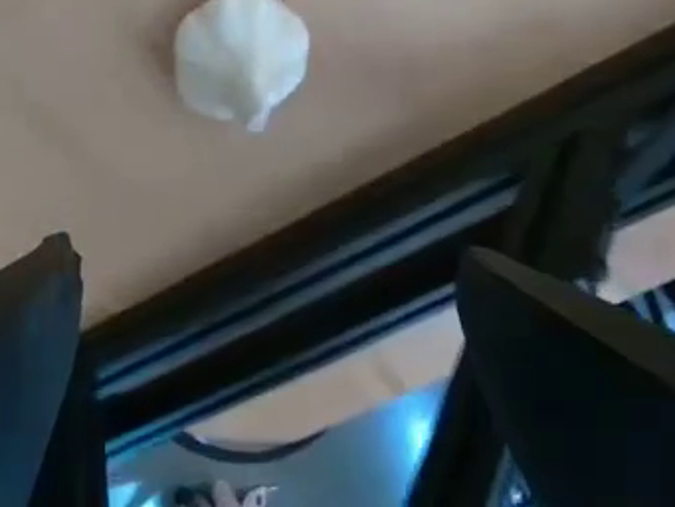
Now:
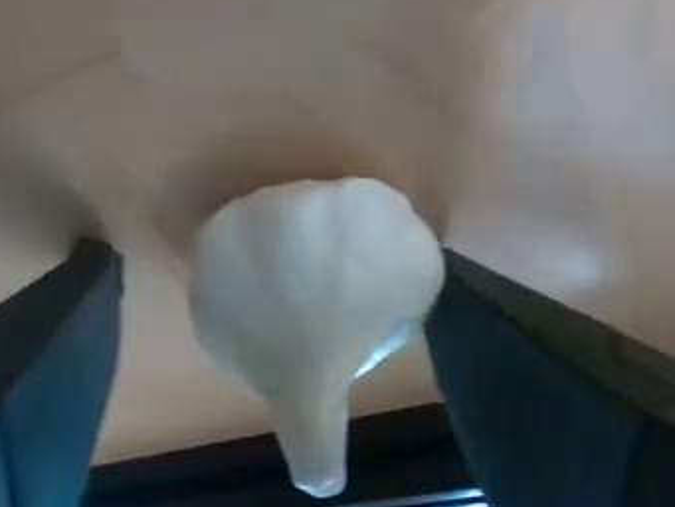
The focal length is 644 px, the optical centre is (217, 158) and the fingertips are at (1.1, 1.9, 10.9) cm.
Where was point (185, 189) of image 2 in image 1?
[163, 18]
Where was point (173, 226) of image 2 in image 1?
[161, 45]
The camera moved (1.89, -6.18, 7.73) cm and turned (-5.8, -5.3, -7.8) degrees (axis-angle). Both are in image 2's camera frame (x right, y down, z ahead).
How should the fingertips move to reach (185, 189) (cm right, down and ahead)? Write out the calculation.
Same point in image 1: (163, 18)
Lens distortion: small
Corrected for the turn = (163, 18) rotated by (5.8, 5.3, 7.8) degrees = (246, -54)
Parallax in y = -54 - 189 = -243 px
Pixels from centre = -54 - 158 = -212 px
Depth = (focal length × move down - pixels from centre × move ahead) / parallax = (644 × (-6.18) - (-212) × 7.73) / (-243) = (-3979.92 - (-1638.76)) / (-243) = -2341.16 / (-243) = 9.6 cm
Right of the camera = (x - centre x) × depth / focal length = (185 - 217) × 9.6 / 644 = -0.5 cm
Down from the camera = (y - centre y) × depth / focal length = (189 - 158) × 9.6 / 644 = 0.5 cm
Offset = (right, down, depth) - fingertips = (-0.5, 0.5, 9.6) - (1.1, 1.9, 10.9) = (-1.6, -1.4, -1.3) cm
Between the fingers? maybe
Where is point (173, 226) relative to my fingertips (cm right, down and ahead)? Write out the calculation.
Same point in image 1: (161, 45)
Lens distortion: small
Corrected for the turn = (161, 45) rotated by (5.8, 5.3, 7.8) degrees = (241, -26)
Parallax in y = -26 - 226 = -252 px
Pixels from centre = -26 - 158 = -184 px
Depth = (focal length × move down - pixels from centre × move ahead) / parallax = (644 × (-6.18) - (-184) × 7.73) / (-252) = (-3979.92 - (-1422.32)) / (-252) = -2557.6 / (-252) = 10.1 cm
Right of the camera = (x - centre x) × depth / focal length = (173 - 217) × 10.1 / 644 = -0.7 cm
Down from the camera = (y - centre y) × depth / focal length = (226 - 158) × 10.1 / 644 = 1.1 cm
Offset = (right, down, depth) - fingertips = (-0.7, 1.1, 10.1) - (1.1, 1.9, 10.9) = (-1.8, -0.8, -0.8) cm
Between the fingers? yes
